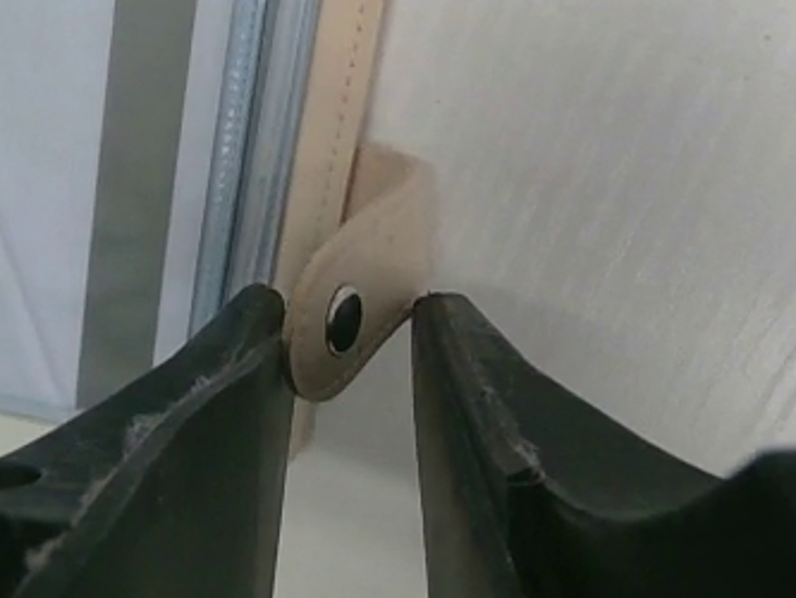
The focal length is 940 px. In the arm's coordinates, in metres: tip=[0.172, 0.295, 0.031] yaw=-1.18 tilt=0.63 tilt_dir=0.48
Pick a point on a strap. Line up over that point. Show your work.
Strap: pixel (386, 216)
Spot straight below the gripper: (367, 318)
Error right in the image ≈ 0.003 m
Error up in the image ≈ 0.016 m
Image right, in the arm's axes = (cos(yaw), sin(yaw)) = (cos(-1.18), sin(-1.18)) = (0.381, -0.925)
Image up, in the arm's axes = (-sin(yaw), cos(yaw)) = (0.925, 0.381)
Move = error right * image right + error up * image up = 0.003 * (0.381, -0.925) + 0.016 * (0.925, 0.381) = (0.016, 0.003) m
New position = tip + move = (0.172, 0.295) + (0.016, 0.003) = (0.188, 0.298) m
Distance to move = sqrt(0.016^2 + 0.003^2) = 0.016 m
Lined up to begin with (within 0.02 m)? 0.016 < 0.02, so yes
